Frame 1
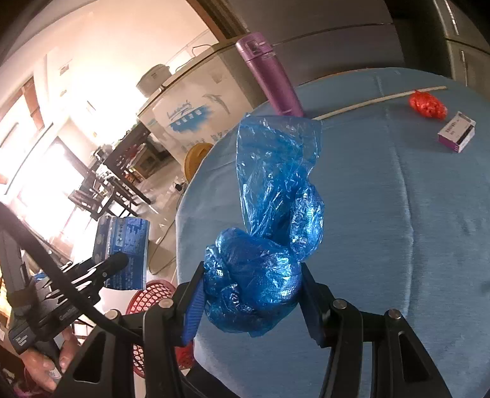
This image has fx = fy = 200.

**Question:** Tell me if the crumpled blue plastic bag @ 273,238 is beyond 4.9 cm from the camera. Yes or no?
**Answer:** yes

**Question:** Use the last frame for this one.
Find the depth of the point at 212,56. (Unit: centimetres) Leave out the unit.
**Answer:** 84.5

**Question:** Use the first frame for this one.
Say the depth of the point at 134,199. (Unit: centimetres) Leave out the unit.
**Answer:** 265.3

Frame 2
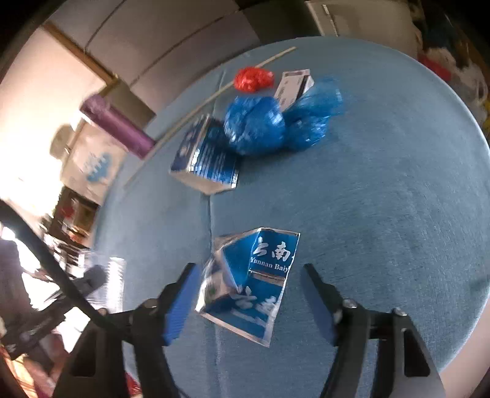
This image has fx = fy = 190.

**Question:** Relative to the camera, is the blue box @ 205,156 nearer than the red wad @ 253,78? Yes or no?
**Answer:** yes

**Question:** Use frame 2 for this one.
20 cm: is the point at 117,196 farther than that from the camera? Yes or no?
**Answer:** yes

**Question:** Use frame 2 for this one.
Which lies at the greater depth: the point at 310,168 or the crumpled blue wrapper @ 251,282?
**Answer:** point at 310,168

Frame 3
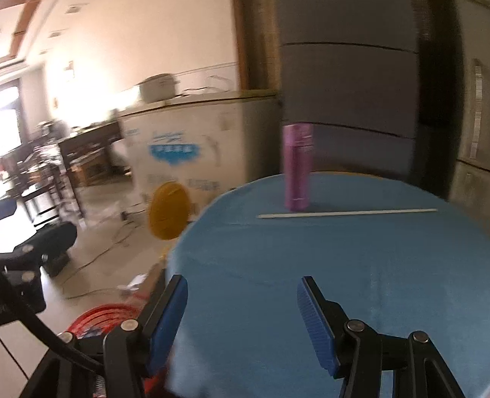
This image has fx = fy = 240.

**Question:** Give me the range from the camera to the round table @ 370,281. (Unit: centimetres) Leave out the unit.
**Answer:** 35.5

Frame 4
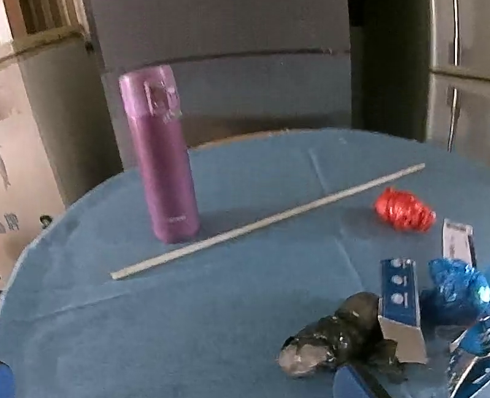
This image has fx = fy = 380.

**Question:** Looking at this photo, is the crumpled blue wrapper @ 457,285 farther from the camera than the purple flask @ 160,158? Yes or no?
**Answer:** no

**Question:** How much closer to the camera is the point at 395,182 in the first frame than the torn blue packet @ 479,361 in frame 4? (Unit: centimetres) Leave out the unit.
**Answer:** 4.9

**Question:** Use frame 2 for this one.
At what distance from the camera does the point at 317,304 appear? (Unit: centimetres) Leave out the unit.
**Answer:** 7.6

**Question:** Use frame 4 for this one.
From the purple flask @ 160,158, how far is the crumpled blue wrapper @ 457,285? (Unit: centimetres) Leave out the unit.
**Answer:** 34.4

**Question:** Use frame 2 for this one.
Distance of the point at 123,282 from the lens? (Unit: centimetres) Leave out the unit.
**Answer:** 25.6

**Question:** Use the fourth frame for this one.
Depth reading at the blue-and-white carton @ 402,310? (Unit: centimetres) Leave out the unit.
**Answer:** 30.1

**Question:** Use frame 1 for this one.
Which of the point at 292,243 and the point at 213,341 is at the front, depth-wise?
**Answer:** point at 292,243

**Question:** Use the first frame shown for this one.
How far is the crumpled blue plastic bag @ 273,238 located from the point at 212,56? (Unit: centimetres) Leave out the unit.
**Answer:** 110.6

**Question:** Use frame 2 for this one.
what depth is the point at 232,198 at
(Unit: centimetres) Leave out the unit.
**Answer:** 21.2

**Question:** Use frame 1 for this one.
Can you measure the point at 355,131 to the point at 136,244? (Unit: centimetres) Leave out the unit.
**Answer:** 39.8

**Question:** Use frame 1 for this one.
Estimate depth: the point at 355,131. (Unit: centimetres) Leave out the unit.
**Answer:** 31.1

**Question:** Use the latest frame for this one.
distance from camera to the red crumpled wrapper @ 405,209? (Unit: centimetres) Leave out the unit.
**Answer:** 47.3

